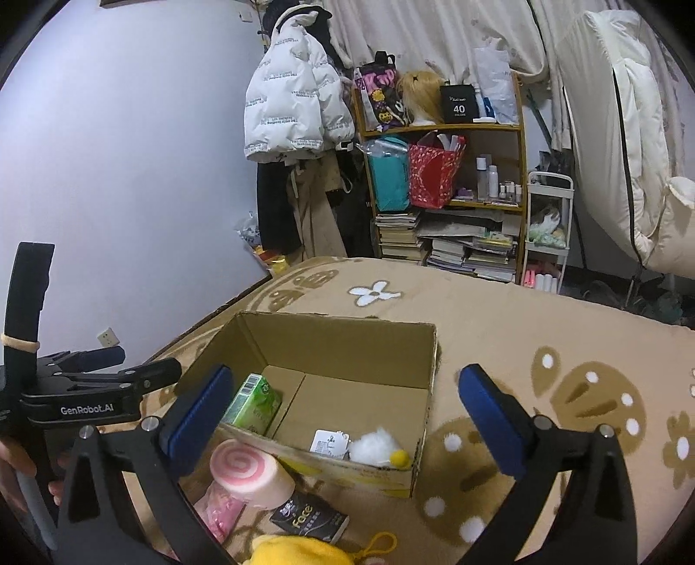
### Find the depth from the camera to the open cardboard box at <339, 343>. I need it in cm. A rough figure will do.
It's roughly 30 centimeters from the lens.

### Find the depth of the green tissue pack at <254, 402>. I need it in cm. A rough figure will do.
It's roughly 27 centimeters from the lens.

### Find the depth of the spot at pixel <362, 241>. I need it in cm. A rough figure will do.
It's roughly 136 centimeters from the lens.

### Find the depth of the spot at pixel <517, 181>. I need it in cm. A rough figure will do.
It's roughly 97 centimeters from the lens.

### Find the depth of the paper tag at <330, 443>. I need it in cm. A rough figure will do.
It's roughly 26 centimeters from the lens.

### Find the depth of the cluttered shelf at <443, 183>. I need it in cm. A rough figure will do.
It's roughly 93 centimeters from the lens.

